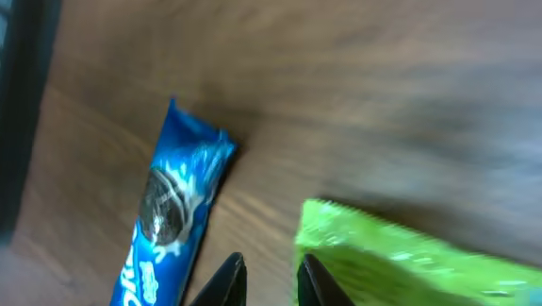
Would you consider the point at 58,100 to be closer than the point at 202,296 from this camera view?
No

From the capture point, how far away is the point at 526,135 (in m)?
0.134

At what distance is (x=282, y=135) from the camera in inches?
7.57

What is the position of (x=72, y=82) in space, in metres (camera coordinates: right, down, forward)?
(-0.204, -0.072, 0.312)

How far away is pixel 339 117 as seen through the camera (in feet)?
0.574

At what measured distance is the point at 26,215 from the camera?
0.346 m

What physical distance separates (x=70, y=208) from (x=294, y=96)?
0.260m

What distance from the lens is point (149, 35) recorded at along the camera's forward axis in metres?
0.258

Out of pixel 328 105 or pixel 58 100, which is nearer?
pixel 328 105

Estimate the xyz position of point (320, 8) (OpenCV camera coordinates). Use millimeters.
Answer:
(30, -87, 184)

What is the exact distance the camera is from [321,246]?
0.165 metres

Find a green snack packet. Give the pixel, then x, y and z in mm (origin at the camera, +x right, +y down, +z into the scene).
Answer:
(415, 273), at (68, 56, 141)

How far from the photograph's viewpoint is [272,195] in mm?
193

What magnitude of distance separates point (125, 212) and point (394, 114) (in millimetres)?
226

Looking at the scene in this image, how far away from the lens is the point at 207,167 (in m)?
0.184

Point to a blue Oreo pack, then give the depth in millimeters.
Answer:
[165, 235], 188 millimeters

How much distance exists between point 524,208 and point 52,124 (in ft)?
1.318

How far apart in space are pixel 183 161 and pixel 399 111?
12.4 centimetres

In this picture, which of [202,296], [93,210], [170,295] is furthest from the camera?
[93,210]
